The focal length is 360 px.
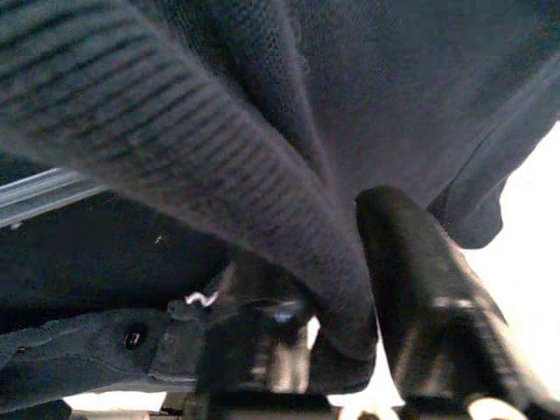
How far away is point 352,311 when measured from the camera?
0.067 m

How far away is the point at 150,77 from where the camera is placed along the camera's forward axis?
6.4 cm

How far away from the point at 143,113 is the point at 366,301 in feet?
0.180

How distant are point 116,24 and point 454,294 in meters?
0.074

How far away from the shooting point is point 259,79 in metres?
0.064

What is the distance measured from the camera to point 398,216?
7.1 centimetres

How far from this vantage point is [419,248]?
63mm

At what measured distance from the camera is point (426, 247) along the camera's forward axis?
6.3 cm

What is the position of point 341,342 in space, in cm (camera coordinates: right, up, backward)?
(1.3, -2.8, -7.3)

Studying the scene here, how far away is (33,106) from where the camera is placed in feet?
0.195

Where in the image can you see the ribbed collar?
[192, 149]

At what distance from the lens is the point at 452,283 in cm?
5.8

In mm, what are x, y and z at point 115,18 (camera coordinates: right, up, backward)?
(-29, 33, -62)
